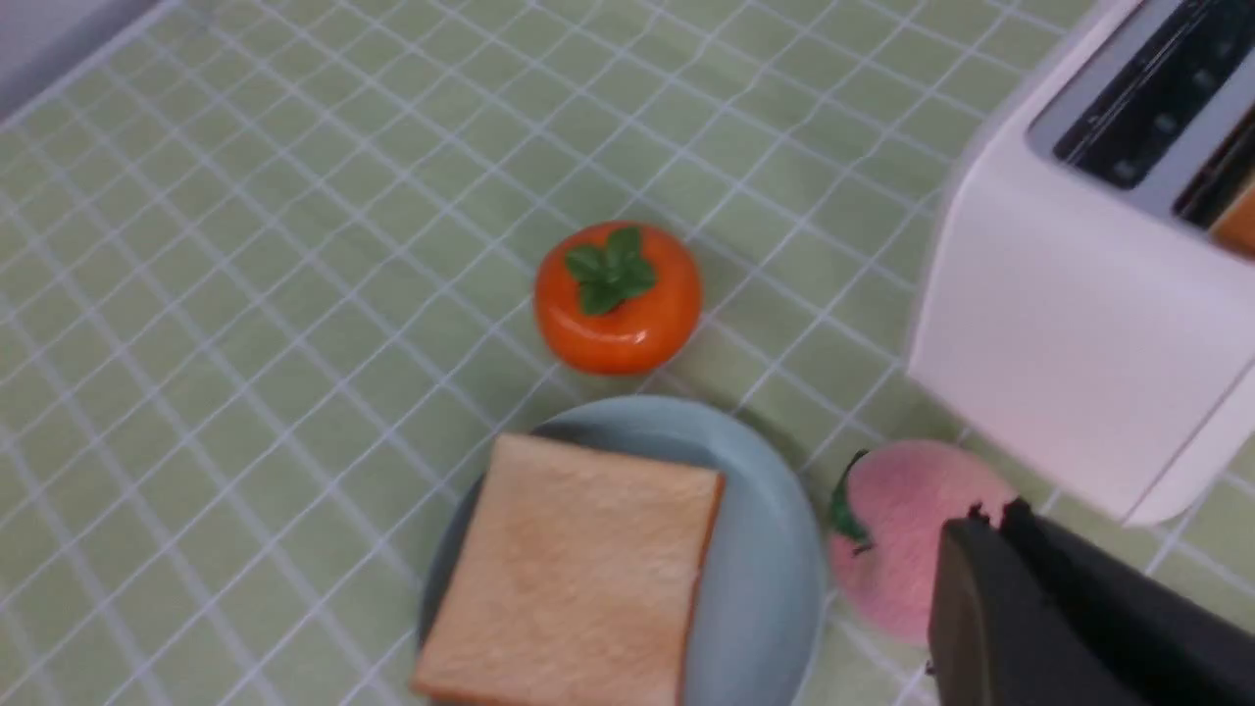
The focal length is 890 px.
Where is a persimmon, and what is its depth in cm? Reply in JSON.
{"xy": [616, 276], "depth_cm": 45.5}
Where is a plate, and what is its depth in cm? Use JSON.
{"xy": [765, 579], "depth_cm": 41.6}
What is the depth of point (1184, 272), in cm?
27.8
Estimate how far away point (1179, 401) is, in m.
0.30
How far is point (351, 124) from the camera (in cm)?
66.7
